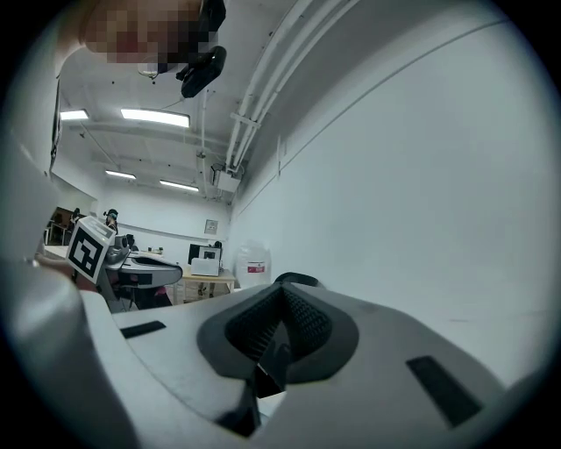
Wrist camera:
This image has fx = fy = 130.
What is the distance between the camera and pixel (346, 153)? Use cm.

65.9

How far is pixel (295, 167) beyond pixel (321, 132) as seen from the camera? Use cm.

27.4

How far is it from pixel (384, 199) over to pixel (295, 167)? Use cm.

86.8

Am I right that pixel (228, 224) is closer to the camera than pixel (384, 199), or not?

no

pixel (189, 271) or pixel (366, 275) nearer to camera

pixel (366, 275)

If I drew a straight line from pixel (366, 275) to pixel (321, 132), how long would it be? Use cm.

99.6

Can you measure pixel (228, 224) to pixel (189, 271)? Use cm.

376.4

